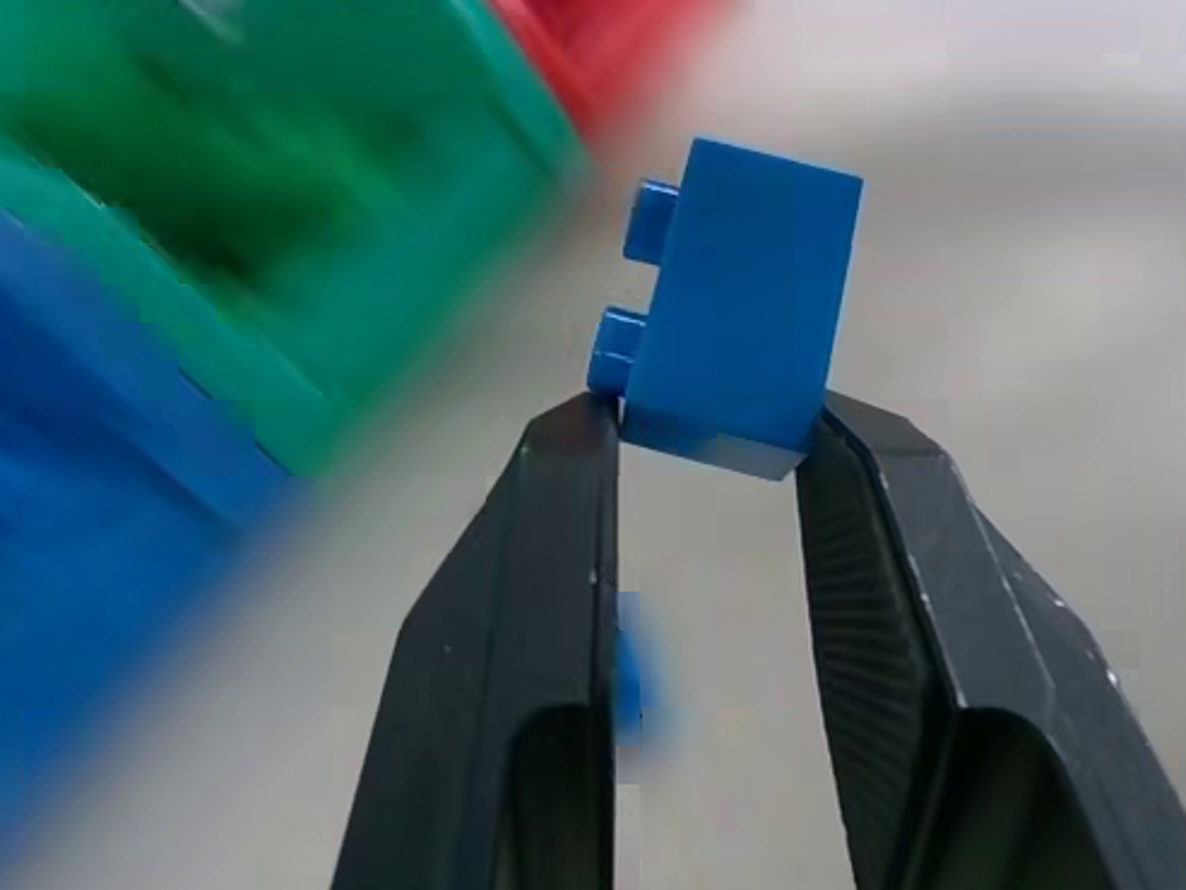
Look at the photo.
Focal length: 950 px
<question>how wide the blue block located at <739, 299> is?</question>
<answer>1.9 centimeters</answer>
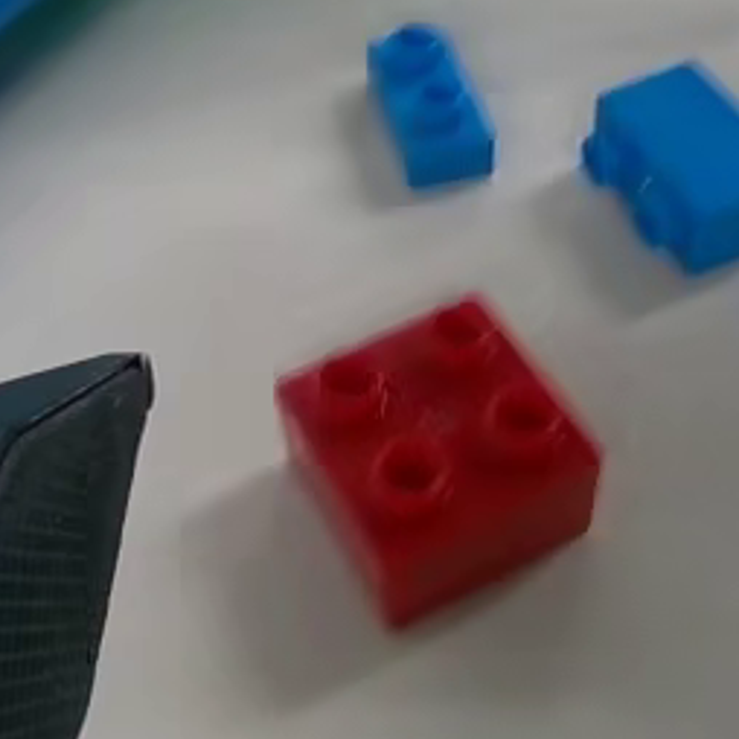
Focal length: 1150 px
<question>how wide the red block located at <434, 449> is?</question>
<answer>3.3 centimeters</answer>
